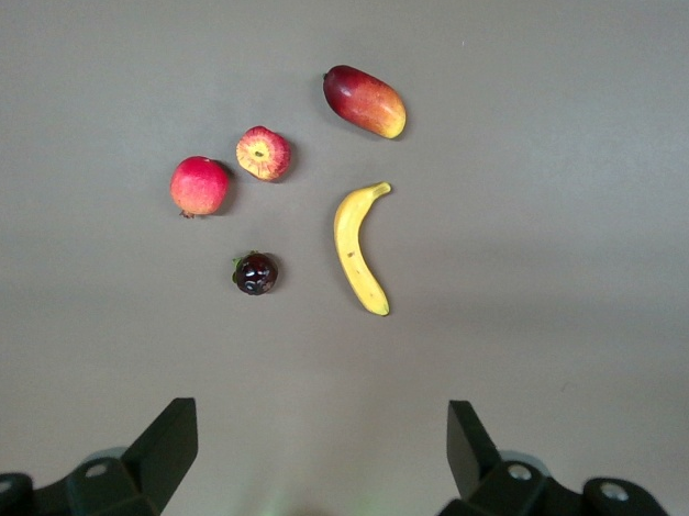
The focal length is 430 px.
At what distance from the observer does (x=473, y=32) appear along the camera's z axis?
0.573 m

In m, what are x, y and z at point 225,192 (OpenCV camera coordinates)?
(-0.166, -0.091, 0.596)

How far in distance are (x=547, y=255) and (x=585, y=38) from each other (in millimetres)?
297

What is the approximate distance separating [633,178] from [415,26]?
0.371 metres

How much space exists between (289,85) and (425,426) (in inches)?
21.92

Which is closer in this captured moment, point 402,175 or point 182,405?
point 182,405

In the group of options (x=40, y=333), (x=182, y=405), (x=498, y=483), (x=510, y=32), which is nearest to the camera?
(x=498, y=483)

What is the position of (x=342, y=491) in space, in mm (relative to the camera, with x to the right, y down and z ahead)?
(-4, 388, 700)

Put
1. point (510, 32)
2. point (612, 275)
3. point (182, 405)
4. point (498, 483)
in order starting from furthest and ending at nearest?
1. point (612, 275)
2. point (510, 32)
3. point (182, 405)
4. point (498, 483)

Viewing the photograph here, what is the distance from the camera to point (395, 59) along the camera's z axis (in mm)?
585

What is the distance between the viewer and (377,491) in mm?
696

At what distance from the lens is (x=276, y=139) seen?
1.823ft

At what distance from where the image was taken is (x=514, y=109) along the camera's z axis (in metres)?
0.587

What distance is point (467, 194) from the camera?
610mm

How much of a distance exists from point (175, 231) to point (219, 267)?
0.085m

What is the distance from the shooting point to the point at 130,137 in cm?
62.1

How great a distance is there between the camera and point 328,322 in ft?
2.142

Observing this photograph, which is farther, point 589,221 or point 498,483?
point 589,221

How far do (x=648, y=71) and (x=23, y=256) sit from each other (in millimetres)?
948

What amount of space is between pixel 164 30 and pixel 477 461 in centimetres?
67.1

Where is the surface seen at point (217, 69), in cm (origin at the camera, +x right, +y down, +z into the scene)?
(-17.9, -26.5, 59.9)

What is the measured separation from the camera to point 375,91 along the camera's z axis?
1.783ft

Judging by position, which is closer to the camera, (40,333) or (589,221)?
(589,221)
